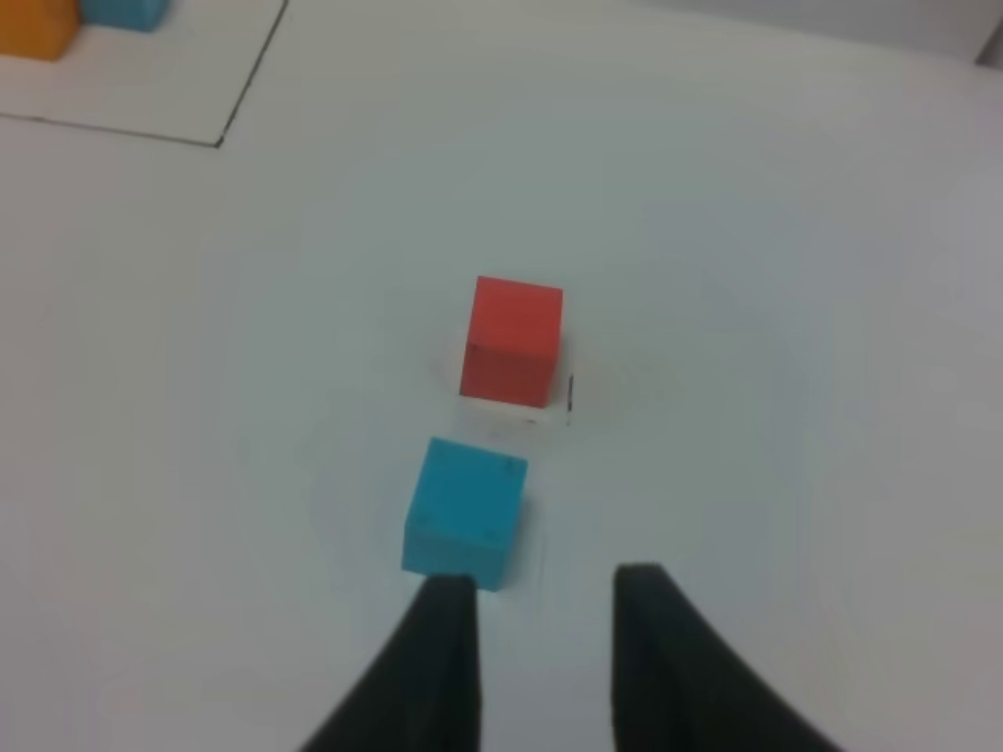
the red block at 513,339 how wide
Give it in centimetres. 4.0 cm
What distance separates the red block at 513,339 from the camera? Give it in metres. 0.407 m
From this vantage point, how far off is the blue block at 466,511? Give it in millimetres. 359 mm
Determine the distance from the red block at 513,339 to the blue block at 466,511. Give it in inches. 3.3 in
